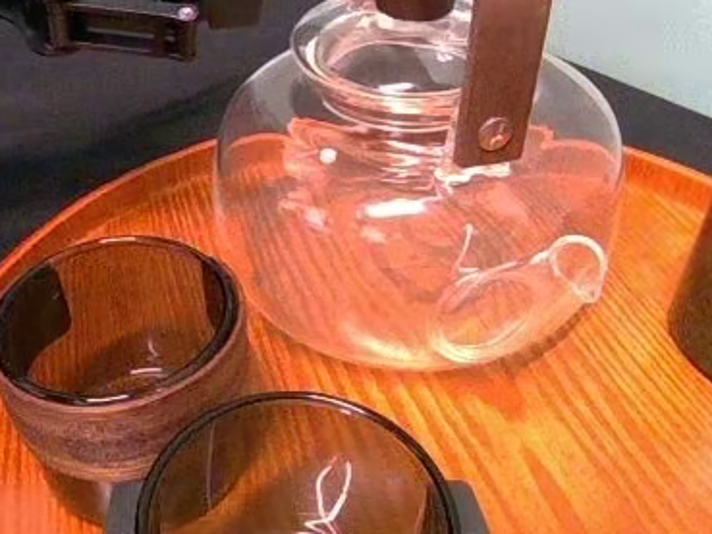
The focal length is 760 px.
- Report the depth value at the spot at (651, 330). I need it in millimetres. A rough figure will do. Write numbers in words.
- Two hundred eighty-three millimetres
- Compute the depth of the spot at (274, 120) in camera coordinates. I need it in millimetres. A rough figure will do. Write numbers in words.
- Two hundred fifty millimetres
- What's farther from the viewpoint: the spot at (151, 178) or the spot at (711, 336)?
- The spot at (151, 178)
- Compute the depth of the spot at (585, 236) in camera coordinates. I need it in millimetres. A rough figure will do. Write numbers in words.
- Two hundred fifty-two millimetres
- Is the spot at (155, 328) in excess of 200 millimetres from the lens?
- Yep
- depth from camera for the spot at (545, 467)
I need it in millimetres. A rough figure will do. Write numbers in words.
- Two hundred thirty-seven millimetres
